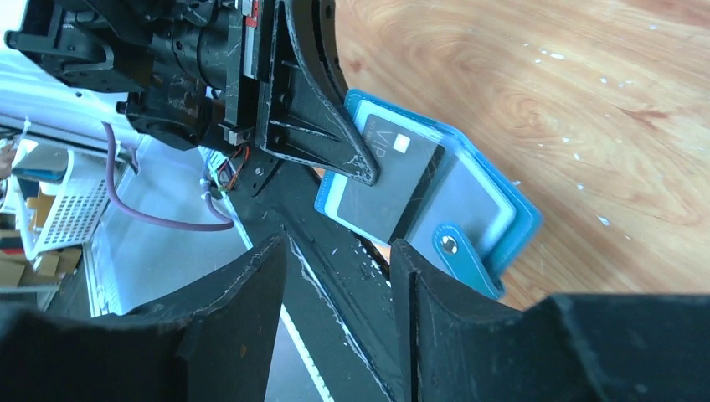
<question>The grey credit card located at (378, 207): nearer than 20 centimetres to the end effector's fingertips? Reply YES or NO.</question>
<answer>YES</answer>
